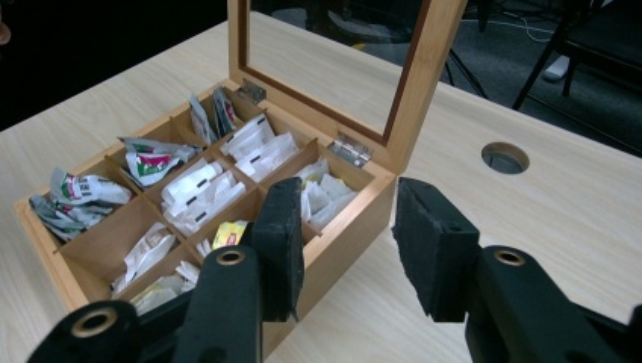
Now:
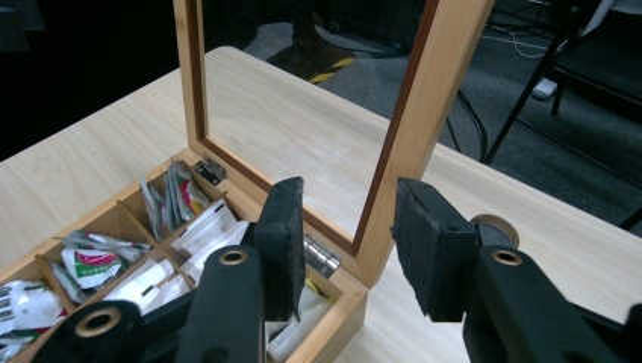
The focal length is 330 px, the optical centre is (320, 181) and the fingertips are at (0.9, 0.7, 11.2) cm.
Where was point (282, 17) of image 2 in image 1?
out of view
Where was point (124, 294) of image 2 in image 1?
[181, 185]
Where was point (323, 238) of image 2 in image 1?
[356, 134]
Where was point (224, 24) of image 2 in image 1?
out of view
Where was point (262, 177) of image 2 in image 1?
[300, 92]
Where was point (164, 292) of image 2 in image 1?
[215, 185]
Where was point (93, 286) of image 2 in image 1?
[152, 183]
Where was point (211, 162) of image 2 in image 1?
[251, 87]
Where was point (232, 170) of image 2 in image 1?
[272, 89]
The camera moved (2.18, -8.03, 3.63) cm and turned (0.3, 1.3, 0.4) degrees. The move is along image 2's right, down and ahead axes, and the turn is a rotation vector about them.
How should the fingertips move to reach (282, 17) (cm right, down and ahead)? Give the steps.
In image 1: out of view, so can't triangulate
Depth: about 20.1 cm
Right of the camera = (x - centre x) * depth / focal length = (282 - 320) * 20.1 / 330 = -2.3 cm
Down from the camera = (y - centre y) * depth / focal length = (17 - 181) * 20.1 / 330 = -10.0 cm
From the fingertips = (right, down, depth) - fingertips = (-2.3, -10.0, 20.1) - (0.9, 0.7, 11.2) = (-3.2, -10.7, 8.9) cm
Between the fingers? no
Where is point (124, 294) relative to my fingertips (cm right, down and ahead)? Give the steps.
In image 1: (181, 185)
Lens distortion: small
Corrected for the turn = (181, 185) rotated by (-0.3, -1.3, -0.4) degrees = (172, 188)
Shift in y = 188 - 294 = -106 px
Pixels from centre = 188 - 181 = 7 px
Depth = (focal length * move down - pixels from centre * move ahead) / shift = (330 * (-8.03) - 7 * 3.63) / (-106) = (-2649.9 - 25.41) / (-106) = -2675.31 / (-106) = 25.2 cm
Right of the camera: about -15.0 cm
Down from the camera: about 8.8 cm
From the fingertips = (right, down, depth) - fingertips = (-15.0, 8.8, 25.2) - (0.9, 0.7, 11.2) = (-15.9, 8.1, 14.0) cm
Between the fingers? no
